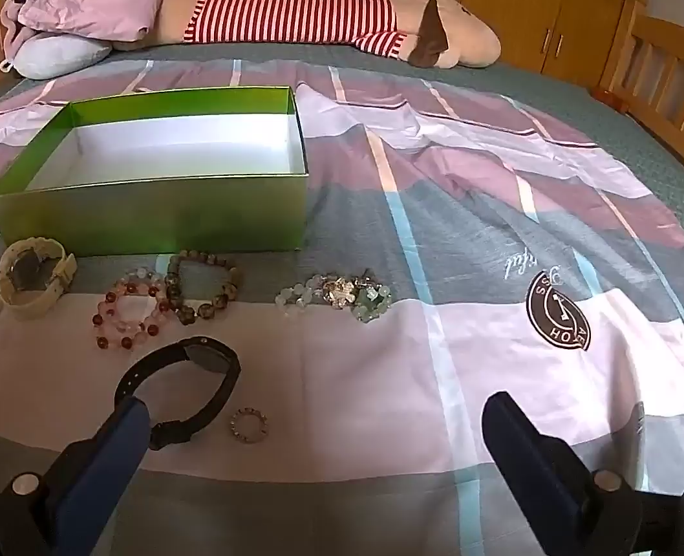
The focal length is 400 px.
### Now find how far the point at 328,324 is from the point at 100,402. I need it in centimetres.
16.4

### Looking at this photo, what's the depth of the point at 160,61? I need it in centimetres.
68.5

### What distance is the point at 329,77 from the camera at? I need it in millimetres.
680

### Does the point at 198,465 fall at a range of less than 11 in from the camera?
Yes.

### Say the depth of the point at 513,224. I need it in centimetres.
37.4

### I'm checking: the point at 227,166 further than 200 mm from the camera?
Yes.

